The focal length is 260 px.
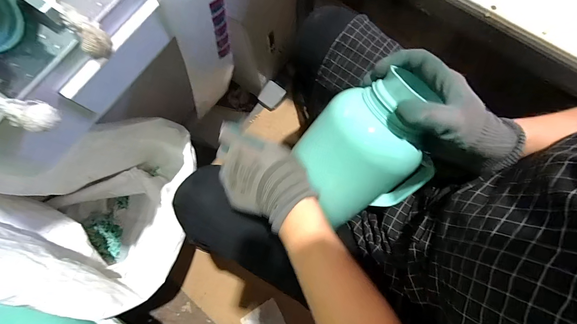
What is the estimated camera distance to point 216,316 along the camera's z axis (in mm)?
746

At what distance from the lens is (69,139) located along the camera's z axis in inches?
15.17

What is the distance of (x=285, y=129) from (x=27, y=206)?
29.55 inches

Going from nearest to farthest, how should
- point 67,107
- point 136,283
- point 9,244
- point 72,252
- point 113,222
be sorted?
point 67,107, point 9,244, point 136,283, point 72,252, point 113,222

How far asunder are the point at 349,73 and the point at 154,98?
0.659 m

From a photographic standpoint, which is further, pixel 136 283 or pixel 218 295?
pixel 218 295

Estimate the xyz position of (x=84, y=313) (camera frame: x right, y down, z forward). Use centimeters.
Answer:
(-38.5, 28.7, 50.0)

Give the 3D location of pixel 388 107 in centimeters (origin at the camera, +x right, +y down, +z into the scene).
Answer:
(10.2, -5.6, 26.9)

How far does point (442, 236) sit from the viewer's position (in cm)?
28.1

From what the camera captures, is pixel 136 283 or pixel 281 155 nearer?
pixel 281 155

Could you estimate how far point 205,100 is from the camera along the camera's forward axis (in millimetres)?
662

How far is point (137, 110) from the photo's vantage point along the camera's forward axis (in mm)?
818

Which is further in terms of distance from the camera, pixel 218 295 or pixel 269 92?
pixel 269 92

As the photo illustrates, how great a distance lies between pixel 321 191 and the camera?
31.7 centimetres

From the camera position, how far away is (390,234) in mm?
371

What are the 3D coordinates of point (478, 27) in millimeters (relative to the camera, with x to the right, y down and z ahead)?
(373, -266, 521)

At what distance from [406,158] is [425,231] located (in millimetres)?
96

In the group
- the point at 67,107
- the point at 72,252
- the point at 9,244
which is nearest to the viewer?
the point at 67,107

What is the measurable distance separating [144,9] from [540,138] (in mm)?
506

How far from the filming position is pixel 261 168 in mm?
304

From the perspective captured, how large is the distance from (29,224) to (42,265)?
286 millimetres

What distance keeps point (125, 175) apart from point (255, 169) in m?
0.656

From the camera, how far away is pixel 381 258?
0.364 meters
